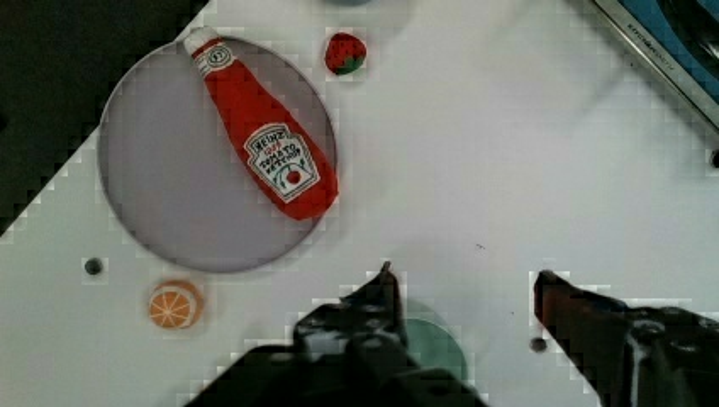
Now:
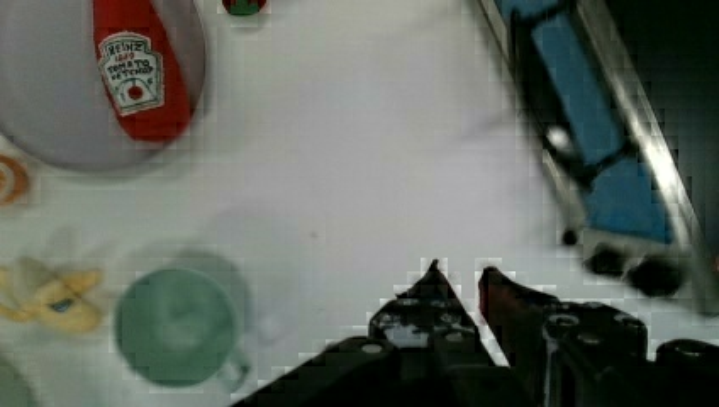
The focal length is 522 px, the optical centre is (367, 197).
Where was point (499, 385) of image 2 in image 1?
on the gripper
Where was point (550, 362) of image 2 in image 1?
on the gripper
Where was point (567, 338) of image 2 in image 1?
on the gripper
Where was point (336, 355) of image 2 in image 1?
on the gripper
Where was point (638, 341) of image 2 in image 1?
on the gripper
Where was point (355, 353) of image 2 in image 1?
on the gripper
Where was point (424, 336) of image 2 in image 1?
on the gripper
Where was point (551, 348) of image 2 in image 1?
on the gripper
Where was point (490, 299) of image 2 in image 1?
on the gripper
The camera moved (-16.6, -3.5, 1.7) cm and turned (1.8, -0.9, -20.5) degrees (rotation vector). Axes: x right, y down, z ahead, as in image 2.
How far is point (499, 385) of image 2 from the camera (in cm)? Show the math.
Match in image 1: it moves with the camera, so can't triangulate
Estimated depth ≈ 8.4 cm
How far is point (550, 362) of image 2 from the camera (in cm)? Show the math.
Match in image 1: it moves with the camera, so can't triangulate
Estimated depth ≈ 11.5 cm
